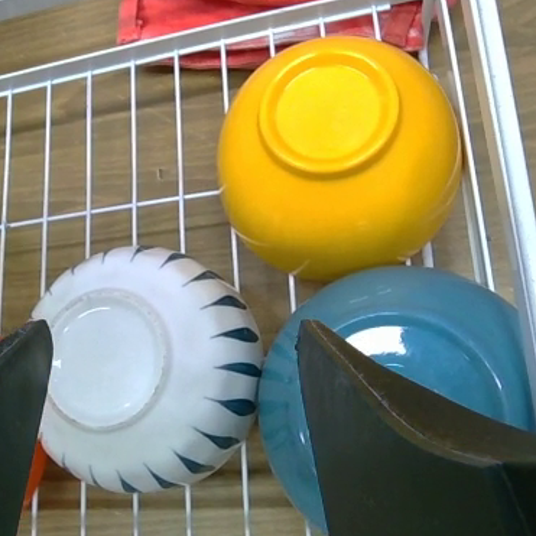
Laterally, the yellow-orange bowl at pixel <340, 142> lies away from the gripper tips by 6.2 cm right.
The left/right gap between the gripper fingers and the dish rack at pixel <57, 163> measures 8.2 cm left.
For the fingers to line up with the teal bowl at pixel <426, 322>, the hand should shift 8.7 cm right.
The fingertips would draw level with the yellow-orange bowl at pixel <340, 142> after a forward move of 9.0 cm.
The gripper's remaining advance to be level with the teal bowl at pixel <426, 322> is 2.8 cm.
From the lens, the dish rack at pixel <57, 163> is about 37.0 cm away.
